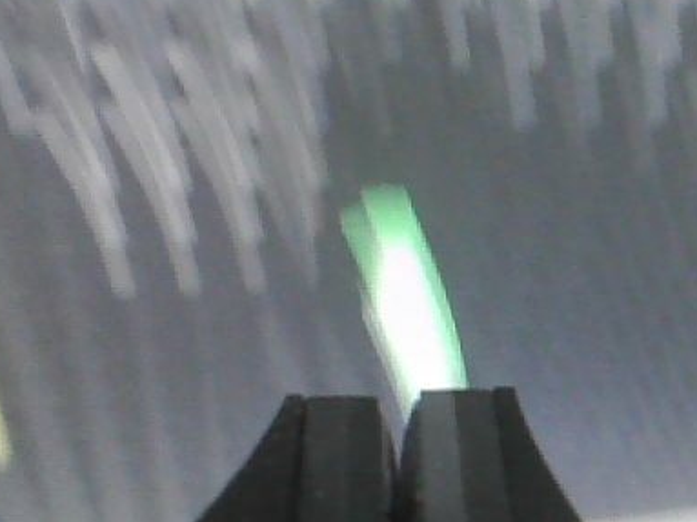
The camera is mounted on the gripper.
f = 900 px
In camera coordinates, the green-and-white rocker near (406, 306) has a depth of 10.6 in.
The distance of pixel (279, 521) from the green-and-white rocker near (406, 306) is about 7.4 in.
In the comparison between pixel (490, 261) and pixel (279, 521), the closer to the camera is pixel (279, 521).
Looking at pixel (630, 422) and pixel (142, 153), the one further back is pixel (630, 422).
